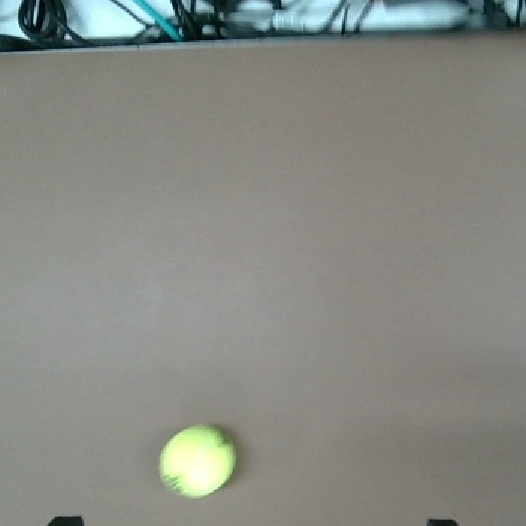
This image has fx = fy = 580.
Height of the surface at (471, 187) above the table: 0 mm
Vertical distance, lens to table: 605 mm
